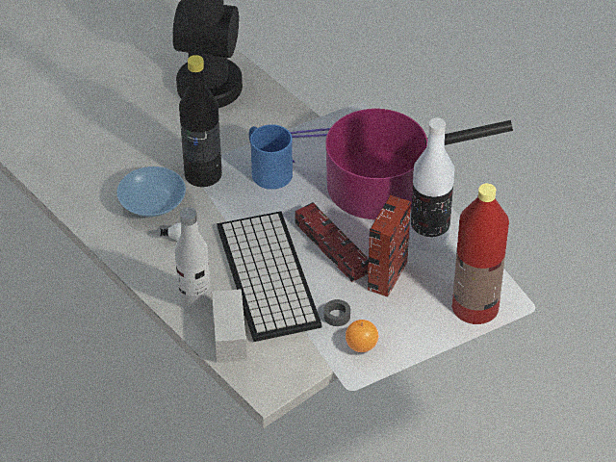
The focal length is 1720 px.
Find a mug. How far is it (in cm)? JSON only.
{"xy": [271, 156], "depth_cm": 336.2}
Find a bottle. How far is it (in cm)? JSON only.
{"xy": [432, 192], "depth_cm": 319.5}
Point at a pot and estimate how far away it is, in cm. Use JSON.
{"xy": [381, 157], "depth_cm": 348.4}
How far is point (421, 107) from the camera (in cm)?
478.6
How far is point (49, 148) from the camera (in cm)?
351.2
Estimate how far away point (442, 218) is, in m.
3.253
